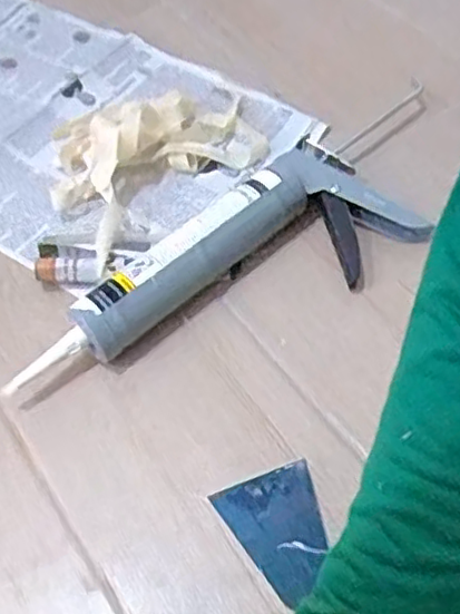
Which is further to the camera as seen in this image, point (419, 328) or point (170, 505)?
point (170, 505)

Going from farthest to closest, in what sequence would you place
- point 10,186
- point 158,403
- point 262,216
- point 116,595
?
point 10,186, point 262,216, point 158,403, point 116,595

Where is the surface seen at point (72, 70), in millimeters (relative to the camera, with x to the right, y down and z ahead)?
(-179, -268, 831)

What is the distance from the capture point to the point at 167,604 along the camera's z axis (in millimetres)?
484

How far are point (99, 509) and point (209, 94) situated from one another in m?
0.454

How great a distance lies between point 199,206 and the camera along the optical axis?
698 millimetres

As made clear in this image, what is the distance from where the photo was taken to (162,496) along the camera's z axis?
52.8cm

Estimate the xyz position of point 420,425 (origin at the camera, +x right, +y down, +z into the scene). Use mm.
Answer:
(86, 53, 322)

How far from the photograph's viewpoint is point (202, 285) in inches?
24.17

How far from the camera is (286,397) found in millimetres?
566

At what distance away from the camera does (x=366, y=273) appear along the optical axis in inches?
24.78

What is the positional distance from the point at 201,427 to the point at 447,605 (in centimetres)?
27.0

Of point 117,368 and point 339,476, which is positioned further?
point 117,368

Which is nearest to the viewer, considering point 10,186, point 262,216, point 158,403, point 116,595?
point 116,595

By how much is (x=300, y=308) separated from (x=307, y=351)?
4.4 centimetres

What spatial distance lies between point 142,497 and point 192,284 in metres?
0.181

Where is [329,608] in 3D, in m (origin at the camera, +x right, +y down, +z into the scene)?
(0.046, 0.141, 0.330)

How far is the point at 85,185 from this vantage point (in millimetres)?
684

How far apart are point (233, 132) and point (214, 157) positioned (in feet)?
0.130

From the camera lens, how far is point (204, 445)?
54.4cm

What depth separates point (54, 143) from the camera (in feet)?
2.440

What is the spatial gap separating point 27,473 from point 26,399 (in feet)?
0.214

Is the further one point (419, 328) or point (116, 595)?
point (116, 595)
